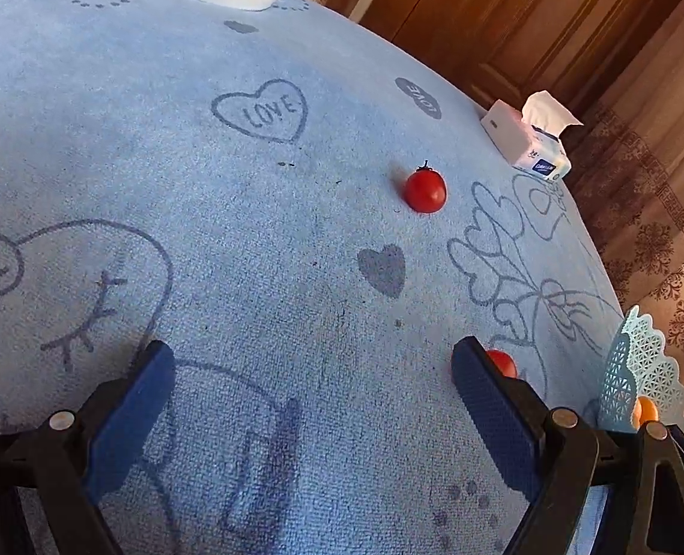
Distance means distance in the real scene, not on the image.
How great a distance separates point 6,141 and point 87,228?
6.8 cm

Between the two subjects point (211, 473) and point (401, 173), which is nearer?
point (211, 473)

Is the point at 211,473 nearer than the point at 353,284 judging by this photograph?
Yes

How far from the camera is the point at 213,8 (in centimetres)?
26.2

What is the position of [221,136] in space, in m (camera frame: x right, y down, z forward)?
(-0.065, -0.076, 0.183)

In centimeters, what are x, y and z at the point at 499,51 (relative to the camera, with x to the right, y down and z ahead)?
(54.5, -72.9, 98.6)

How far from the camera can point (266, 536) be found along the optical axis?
0.095 metres

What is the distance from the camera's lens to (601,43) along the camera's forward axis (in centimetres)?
83.7

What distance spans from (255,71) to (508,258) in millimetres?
241

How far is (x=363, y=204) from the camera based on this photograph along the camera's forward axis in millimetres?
215

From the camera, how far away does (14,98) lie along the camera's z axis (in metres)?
0.115

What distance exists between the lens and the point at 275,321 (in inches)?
5.67

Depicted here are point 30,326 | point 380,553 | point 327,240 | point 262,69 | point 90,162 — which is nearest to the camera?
point 30,326

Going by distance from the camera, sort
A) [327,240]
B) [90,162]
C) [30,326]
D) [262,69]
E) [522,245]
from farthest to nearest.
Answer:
[522,245]
[262,69]
[327,240]
[90,162]
[30,326]

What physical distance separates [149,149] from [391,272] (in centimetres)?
13.8

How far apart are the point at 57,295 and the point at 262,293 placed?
80 mm

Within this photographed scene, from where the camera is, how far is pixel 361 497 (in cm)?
12.0

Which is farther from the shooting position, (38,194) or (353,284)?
(353,284)

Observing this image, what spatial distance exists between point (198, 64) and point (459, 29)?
1127 mm

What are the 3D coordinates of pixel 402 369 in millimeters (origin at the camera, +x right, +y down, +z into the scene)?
(28, 42, 164)

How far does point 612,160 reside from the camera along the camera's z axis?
2.529 ft

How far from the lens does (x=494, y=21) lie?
3.019 feet

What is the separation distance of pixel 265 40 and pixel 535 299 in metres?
0.312
